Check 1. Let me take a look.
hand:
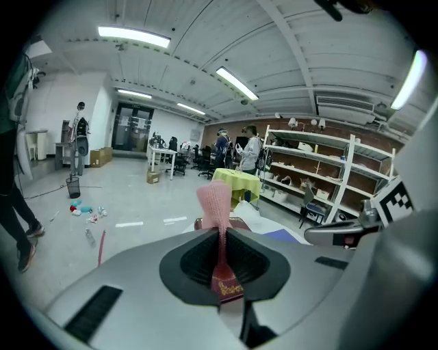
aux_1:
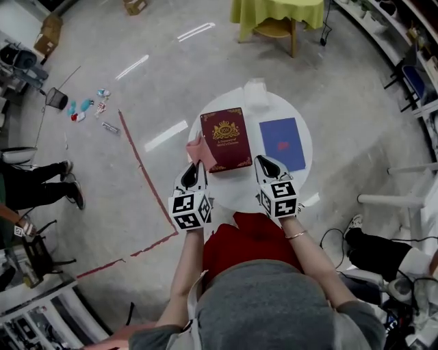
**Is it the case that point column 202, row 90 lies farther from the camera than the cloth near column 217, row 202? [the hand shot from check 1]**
Yep

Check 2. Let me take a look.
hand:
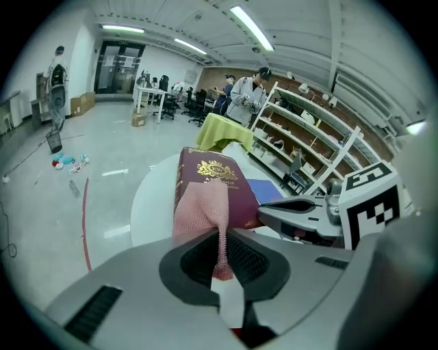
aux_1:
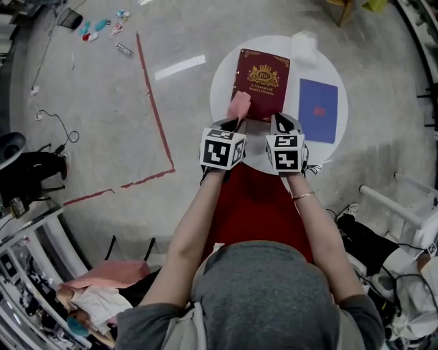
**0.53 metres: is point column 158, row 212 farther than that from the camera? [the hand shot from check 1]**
Yep

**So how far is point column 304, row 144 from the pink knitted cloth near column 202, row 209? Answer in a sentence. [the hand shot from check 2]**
The actual distance between point column 304, row 144 and the pink knitted cloth near column 202, row 209 is close to 2.39 metres.

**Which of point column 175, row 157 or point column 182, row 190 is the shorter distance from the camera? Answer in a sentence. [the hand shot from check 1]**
Of point column 175, row 157 and point column 182, row 190, nearest the camera position is point column 182, row 190.

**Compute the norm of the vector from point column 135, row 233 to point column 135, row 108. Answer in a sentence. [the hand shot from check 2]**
The distance separating point column 135, row 233 and point column 135, row 108 is roughly 4.02 metres.

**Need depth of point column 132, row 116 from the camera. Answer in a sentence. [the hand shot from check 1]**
The z-distance from the camera to point column 132, row 116 is 3.42 metres.

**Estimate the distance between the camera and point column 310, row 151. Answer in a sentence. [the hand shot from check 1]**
As far as I can tell, point column 310, row 151 is 1.77 metres from the camera.

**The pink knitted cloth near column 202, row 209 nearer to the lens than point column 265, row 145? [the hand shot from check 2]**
Yep

